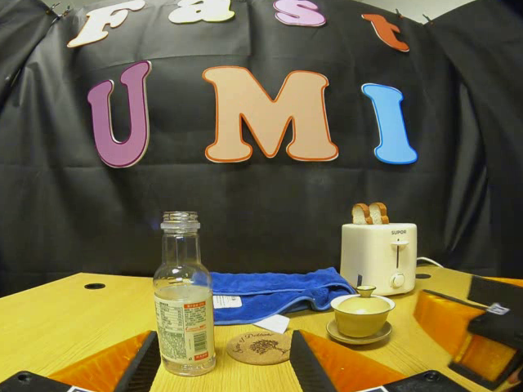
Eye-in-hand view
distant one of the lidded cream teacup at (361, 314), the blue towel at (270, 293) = The blue towel
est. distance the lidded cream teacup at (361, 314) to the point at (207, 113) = 608 millimeters
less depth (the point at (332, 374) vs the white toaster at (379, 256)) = The point at (332, 374)
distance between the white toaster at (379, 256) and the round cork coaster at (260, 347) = 317 millimeters
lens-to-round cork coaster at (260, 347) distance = 291 millimeters
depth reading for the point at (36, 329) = 251 millimeters
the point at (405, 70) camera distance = 760 millimeters
